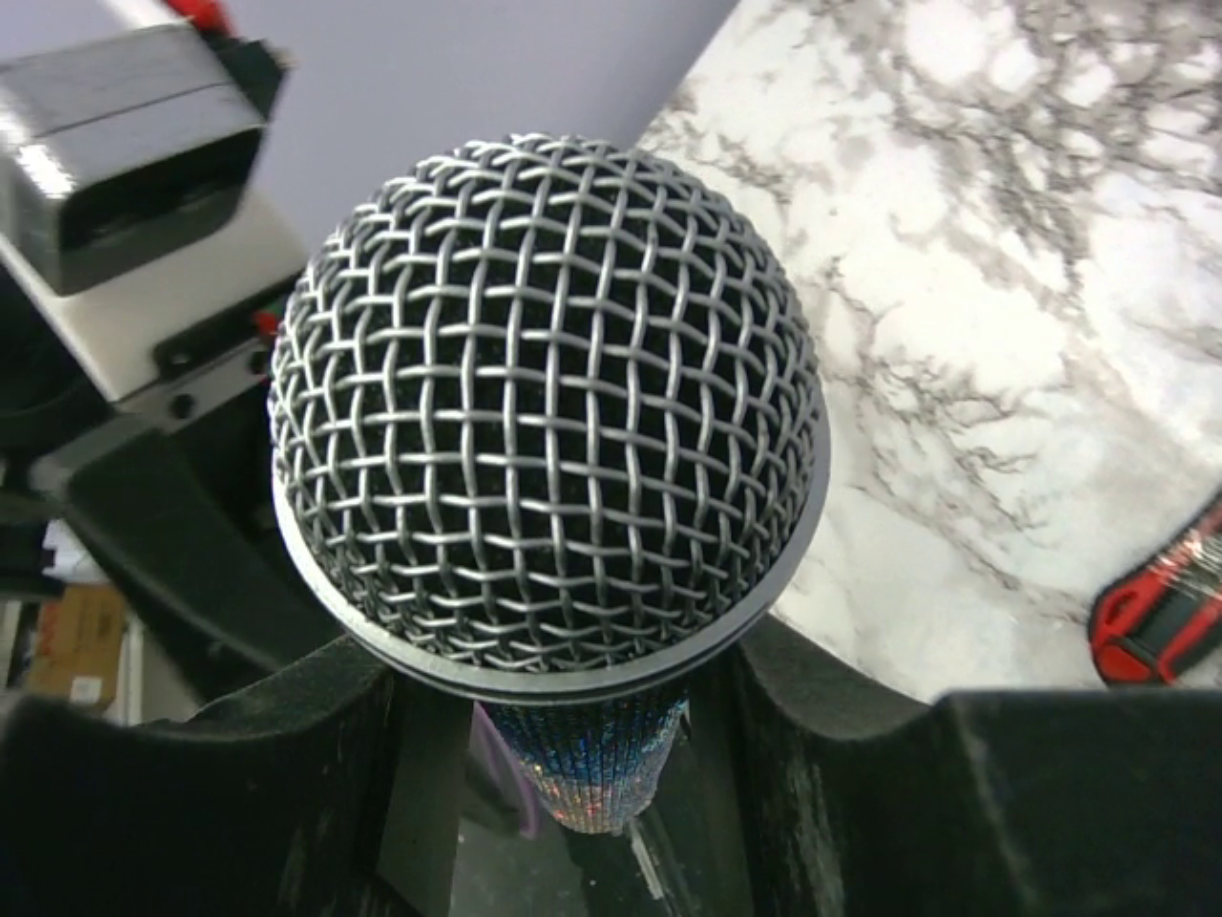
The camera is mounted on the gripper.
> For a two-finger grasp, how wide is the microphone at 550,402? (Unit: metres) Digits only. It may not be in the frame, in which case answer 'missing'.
0.061
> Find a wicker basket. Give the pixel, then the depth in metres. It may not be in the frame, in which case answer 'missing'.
missing
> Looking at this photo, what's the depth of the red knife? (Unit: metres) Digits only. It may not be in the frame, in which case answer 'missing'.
0.283
